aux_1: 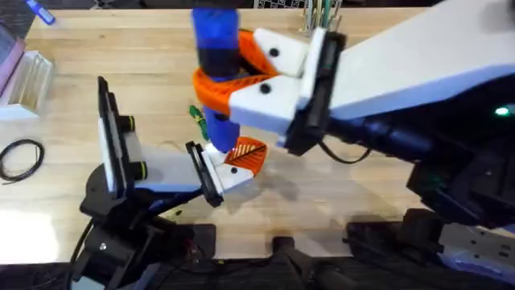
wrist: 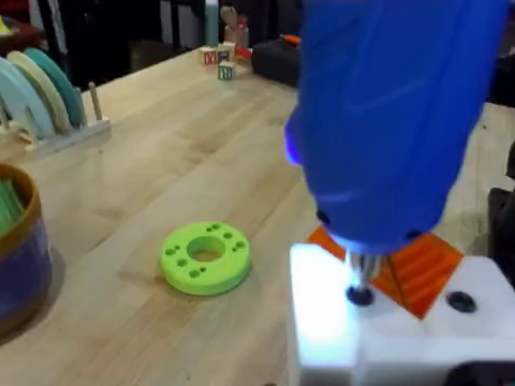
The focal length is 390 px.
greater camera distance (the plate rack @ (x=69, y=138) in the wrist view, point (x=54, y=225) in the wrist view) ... The plate rack @ (x=69, y=138) in the wrist view.
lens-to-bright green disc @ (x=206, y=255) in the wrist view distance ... 0.402 meters.
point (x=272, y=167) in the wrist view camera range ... 0.559 meters.
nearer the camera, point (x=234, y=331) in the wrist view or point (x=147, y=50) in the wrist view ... Point (x=234, y=331) in the wrist view.
